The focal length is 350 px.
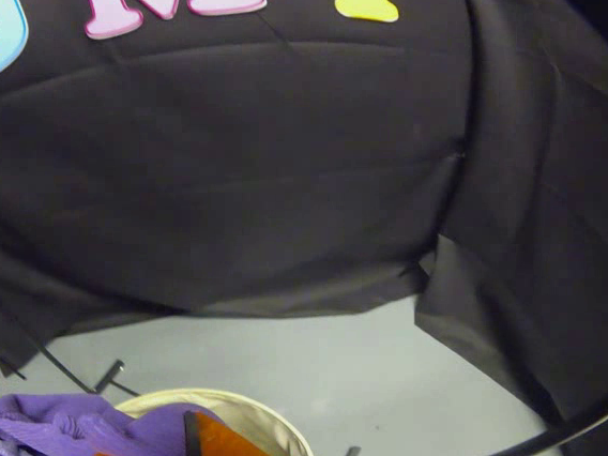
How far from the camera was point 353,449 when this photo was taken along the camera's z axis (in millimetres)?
915

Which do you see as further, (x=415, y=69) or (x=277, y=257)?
(x=277, y=257)

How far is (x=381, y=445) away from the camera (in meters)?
0.94

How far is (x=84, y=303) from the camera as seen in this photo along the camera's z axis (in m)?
0.84

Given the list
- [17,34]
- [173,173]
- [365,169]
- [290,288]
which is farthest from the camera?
[290,288]

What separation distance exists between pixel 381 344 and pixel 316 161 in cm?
85.1

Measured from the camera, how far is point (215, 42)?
0.55 meters

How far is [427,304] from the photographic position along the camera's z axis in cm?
131.8

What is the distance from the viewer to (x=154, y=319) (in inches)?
45.80

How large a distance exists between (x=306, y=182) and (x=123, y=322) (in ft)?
2.82

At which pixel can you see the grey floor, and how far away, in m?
[345, 370], 1.148 m

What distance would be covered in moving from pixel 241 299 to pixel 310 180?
21.06 inches

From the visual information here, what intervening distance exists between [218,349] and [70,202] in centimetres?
79.8

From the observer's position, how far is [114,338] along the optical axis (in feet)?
3.55

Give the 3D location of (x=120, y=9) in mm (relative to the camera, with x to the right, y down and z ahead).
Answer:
(-269, -468, 436)

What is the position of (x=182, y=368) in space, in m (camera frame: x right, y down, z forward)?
(-0.401, 0.567, 1.052)

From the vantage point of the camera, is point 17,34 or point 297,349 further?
point 297,349

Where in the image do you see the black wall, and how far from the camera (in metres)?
[173,167], 0.677 metres

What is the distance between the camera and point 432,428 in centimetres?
98.6
